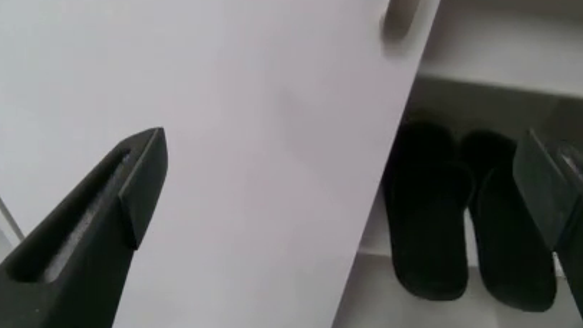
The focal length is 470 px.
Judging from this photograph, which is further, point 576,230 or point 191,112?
point 191,112

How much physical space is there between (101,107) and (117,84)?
23mm

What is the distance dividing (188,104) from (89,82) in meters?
0.06

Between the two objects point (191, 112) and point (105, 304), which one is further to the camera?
point (191, 112)

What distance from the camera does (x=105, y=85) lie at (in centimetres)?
28.6

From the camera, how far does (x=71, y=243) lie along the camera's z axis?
0.09 metres

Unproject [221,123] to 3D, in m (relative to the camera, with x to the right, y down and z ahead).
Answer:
(-0.043, -0.026, 0.296)

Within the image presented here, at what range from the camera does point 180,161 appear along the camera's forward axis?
323 mm

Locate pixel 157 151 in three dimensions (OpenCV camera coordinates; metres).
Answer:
(-0.033, -0.003, 0.118)

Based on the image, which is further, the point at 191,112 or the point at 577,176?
the point at 191,112

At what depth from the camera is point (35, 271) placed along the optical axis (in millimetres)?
79

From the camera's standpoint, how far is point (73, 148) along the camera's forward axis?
0.33 m

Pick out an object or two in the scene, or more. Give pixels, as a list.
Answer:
- closed door [214, 81]
- black slippers [506, 240]

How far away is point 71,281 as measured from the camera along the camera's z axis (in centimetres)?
7.7

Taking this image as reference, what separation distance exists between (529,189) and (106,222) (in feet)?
0.32

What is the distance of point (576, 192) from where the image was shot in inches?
3.69

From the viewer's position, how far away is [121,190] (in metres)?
0.10
